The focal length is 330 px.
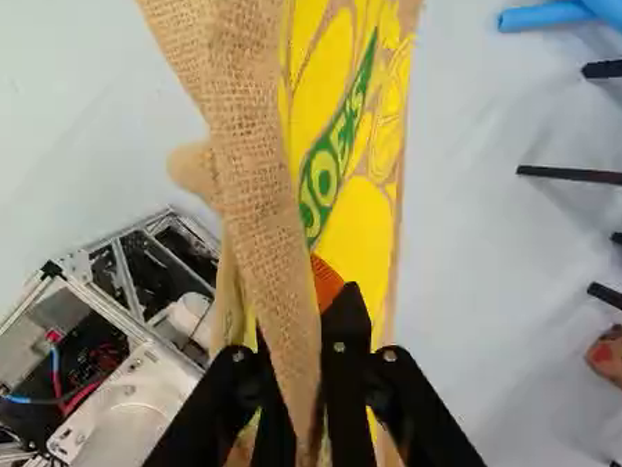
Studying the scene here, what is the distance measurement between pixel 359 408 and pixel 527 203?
1.208 meters

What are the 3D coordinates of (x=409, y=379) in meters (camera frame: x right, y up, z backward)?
(0.034, -0.050, -0.117)

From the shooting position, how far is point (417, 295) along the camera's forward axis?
1.139 metres

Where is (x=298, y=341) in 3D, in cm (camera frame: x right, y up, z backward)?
(-0.4, -3.6, -11.4)

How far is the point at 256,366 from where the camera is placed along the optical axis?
129mm

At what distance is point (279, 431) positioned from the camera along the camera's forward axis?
101 mm

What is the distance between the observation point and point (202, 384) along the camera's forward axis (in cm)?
11.6

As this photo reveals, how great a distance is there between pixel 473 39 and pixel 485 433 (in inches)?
54.66

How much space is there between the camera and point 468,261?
1.120 m

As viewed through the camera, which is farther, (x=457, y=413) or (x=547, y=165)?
(x=457, y=413)

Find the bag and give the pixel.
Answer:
[247,93]

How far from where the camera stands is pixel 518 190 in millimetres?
1070

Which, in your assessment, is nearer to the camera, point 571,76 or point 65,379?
point 65,379

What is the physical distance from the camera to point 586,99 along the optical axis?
101.0cm

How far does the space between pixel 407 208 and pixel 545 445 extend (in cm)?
112.6

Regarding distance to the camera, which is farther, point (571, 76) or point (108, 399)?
point (571, 76)

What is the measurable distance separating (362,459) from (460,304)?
118.8cm

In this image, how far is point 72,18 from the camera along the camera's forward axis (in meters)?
0.902
